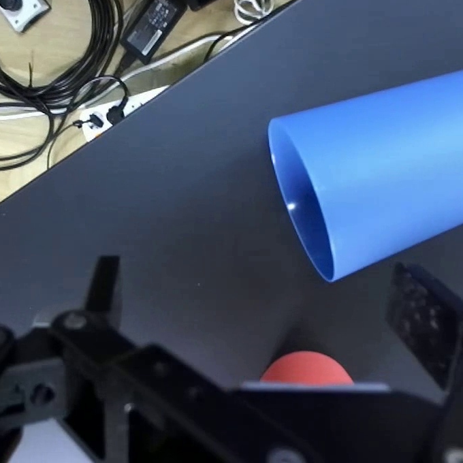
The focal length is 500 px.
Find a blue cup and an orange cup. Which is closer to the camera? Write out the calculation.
Blue cup: at (448, 142), depth ≈ 22.2 cm
Orange cup: at (307, 371), depth ≈ 29.6 cm
Depths: 22.2 < 29.6
Closer to the camera: blue cup
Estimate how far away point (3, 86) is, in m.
1.065
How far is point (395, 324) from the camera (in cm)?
15.6
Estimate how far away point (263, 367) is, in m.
0.328
